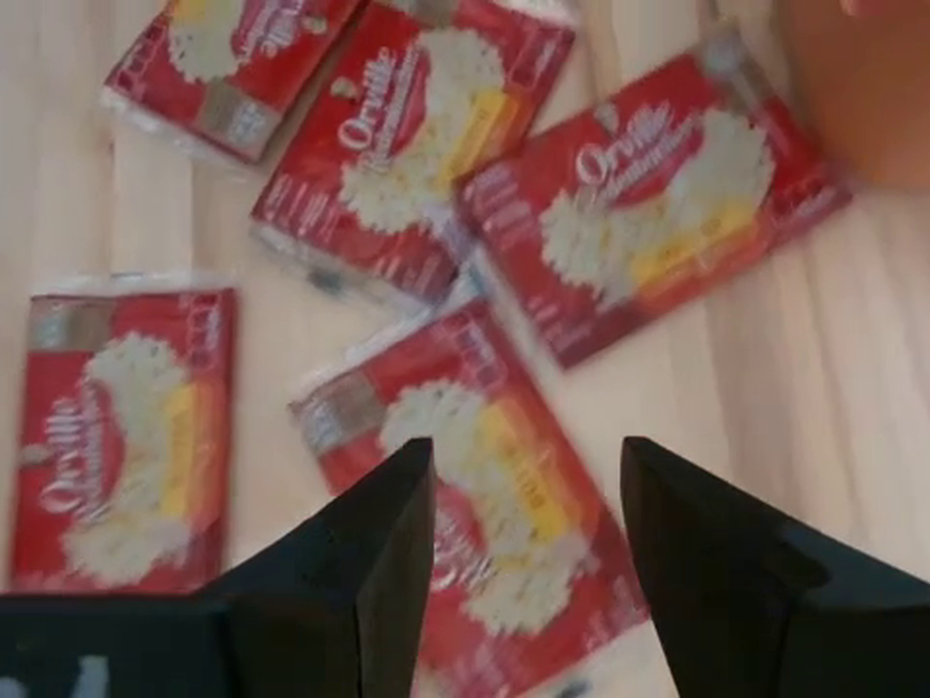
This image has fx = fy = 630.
> Should the TCP slide left or right to align with the red popcorn bag seen at x=128, y=365?
left
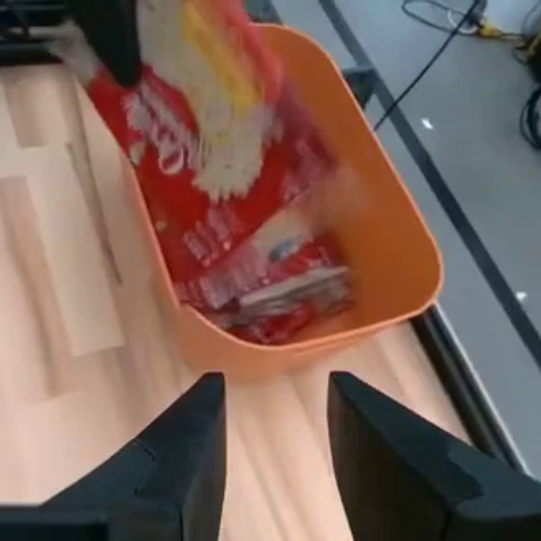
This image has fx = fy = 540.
> Should the TCP slide left or right to align with the orange basket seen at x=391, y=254?
right
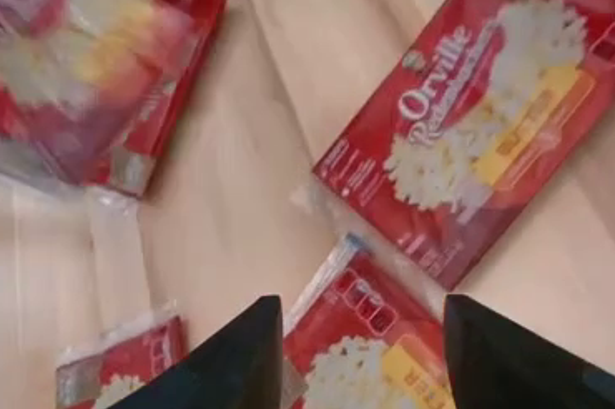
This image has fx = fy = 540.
> Should the TCP slide left or right to align with the red popcorn bag seen at x=539, y=39?
right
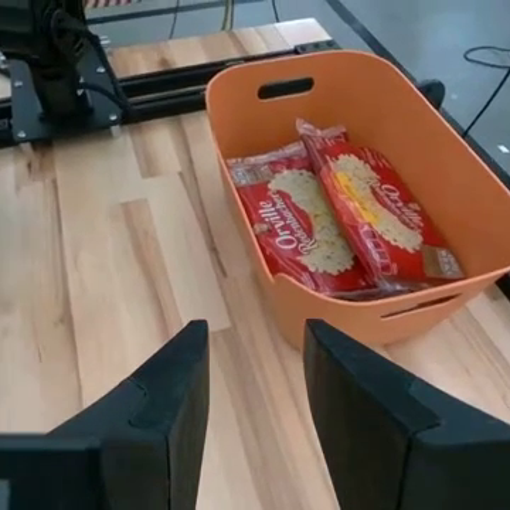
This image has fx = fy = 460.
> Should the TCP slide left or right to align with the orange basket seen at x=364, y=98?
right
